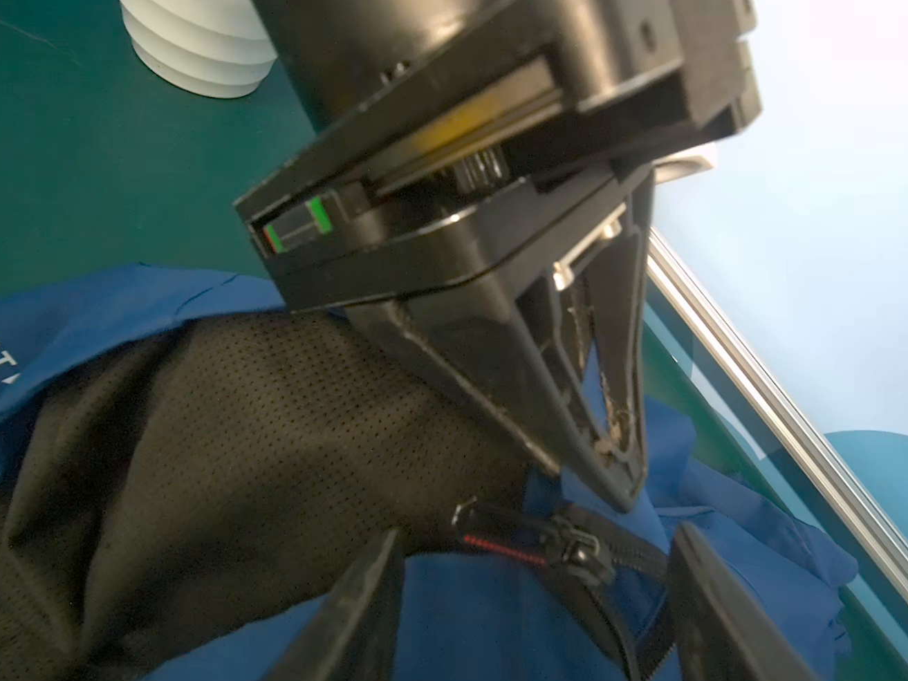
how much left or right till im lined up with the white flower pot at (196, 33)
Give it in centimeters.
22 cm left

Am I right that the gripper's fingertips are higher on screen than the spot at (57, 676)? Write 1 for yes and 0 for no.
1

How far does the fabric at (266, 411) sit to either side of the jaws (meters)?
0.08 m left

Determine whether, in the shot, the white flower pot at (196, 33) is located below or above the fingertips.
above

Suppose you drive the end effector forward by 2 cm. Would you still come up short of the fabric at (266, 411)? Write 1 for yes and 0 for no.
1

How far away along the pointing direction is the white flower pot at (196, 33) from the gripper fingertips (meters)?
0.30 m

